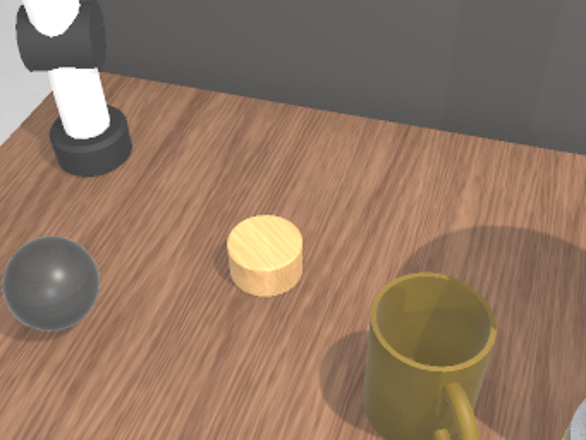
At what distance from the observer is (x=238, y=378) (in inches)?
19.01

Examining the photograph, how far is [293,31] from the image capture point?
2.078ft

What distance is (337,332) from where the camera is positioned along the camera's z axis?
508 mm

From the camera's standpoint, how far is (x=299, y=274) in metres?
0.54

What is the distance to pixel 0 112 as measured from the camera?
205.2 centimetres

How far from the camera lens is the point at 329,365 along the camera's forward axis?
49.0cm

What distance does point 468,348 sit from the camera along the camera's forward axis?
0.45 meters

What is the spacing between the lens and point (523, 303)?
1.720 ft

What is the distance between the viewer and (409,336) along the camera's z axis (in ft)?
1.54
